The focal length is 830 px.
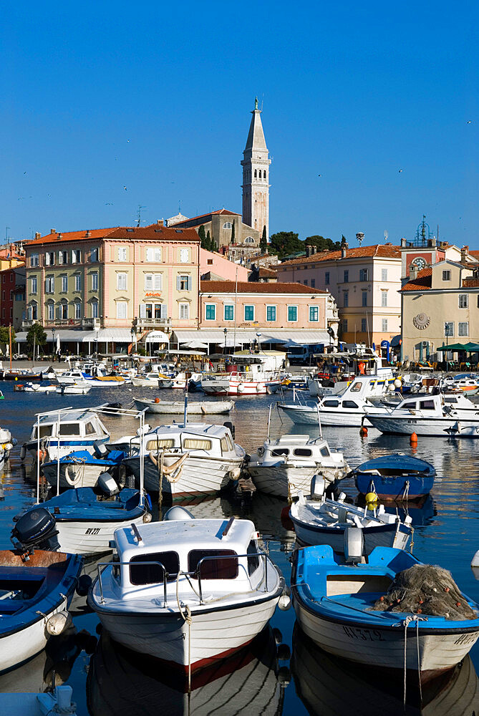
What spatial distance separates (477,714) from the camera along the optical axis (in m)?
10.2

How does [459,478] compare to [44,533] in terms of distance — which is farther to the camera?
[459,478]

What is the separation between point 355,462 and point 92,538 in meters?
15.2

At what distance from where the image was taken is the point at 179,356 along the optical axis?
78125 millimetres

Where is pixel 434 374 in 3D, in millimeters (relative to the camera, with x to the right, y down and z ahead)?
(14990, 1240, 63938)

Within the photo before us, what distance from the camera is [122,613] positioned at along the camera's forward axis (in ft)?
34.5

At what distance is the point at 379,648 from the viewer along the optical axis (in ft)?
33.7

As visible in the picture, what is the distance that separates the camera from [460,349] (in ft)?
225

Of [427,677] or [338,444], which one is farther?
[338,444]

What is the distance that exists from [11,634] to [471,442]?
2795 centimetres

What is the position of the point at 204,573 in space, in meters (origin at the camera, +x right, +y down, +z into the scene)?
(-0.47, 2.88, 11.13)

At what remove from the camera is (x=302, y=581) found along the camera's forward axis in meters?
12.1

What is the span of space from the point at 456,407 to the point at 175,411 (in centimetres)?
1601

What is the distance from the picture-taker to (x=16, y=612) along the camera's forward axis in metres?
11.3

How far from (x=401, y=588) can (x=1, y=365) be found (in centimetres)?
6652

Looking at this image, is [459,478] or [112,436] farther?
[112,436]

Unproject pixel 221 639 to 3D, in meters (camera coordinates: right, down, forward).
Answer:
(-0.23, 3.61, 10.64)

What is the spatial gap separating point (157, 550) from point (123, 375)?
57339 mm

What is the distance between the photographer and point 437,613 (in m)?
10.4

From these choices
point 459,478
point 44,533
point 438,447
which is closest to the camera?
point 44,533

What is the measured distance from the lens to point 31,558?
43.3ft

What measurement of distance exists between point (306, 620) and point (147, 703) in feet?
8.06

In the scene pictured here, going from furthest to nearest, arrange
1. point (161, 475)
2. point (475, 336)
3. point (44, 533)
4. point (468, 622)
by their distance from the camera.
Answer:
1. point (475, 336)
2. point (161, 475)
3. point (44, 533)
4. point (468, 622)
